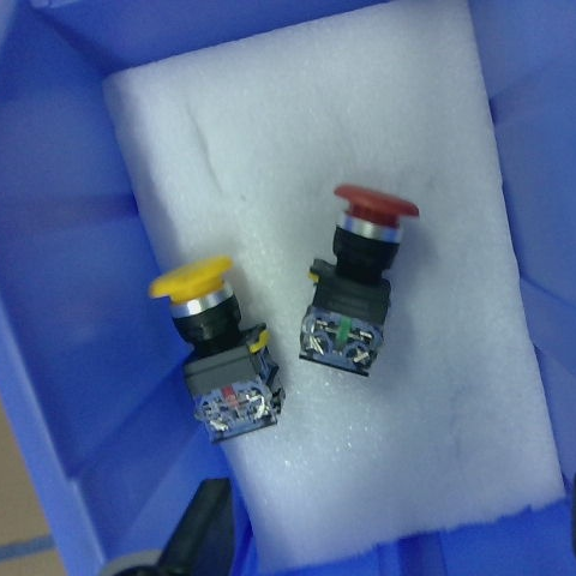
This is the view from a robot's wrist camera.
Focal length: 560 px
1. Does the end effector have to travel left to line up with the yellow button at (192, 281)? Yes or no?
Yes
2. Which gripper-frame move puts the fingers right at the red button at (382, 209)?
The red button at (382, 209) is 0.2 cm to the left, 8.2 cm up and 7.9 cm forward.
3. Using the camera on the wrist, should the hand be nudged up or down to point right at the yellow button at (192, 281)?
Head up to aim at the yellow button at (192, 281).
4. Give the along-axis distance from the fingertip plane to the yellow button at (192, 281).
Roughly 8.0 cm.
